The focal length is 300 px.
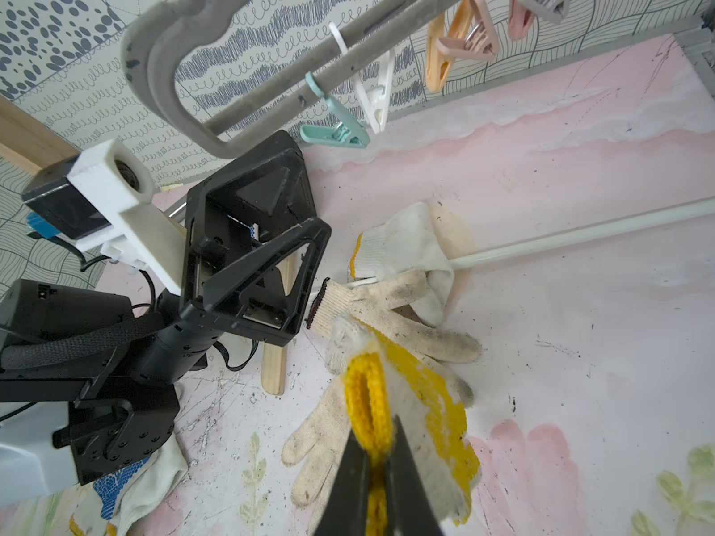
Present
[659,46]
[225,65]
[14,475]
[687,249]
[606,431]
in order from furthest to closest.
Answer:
[225,65], [659,46], [687,249], [606,431], [14,475]

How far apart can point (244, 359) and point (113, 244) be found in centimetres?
30.0

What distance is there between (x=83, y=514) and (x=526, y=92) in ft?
2.781

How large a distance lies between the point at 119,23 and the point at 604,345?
2.519 feet

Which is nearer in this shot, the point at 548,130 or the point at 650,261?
the point at 650,261

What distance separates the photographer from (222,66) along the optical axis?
0.518 m

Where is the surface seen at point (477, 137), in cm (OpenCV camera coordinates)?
(17.8, -17.9, 43.1)

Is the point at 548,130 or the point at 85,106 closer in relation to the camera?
the point at 548,130

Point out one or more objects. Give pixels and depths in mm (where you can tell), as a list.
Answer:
- white rod (619, 222): 306 mm
- yellow-dotted glove (429, 418)

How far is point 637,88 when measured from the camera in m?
0.356

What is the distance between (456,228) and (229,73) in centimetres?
46.4

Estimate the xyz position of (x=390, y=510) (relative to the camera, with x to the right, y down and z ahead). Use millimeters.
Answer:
(7, 48, 64)

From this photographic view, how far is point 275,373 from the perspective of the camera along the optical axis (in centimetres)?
40.3

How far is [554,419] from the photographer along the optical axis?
0.880 feet

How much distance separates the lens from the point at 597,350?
0.897ft

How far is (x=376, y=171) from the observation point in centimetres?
49.1

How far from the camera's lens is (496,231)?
36.1 centimetres

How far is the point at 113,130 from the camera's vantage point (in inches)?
26.54
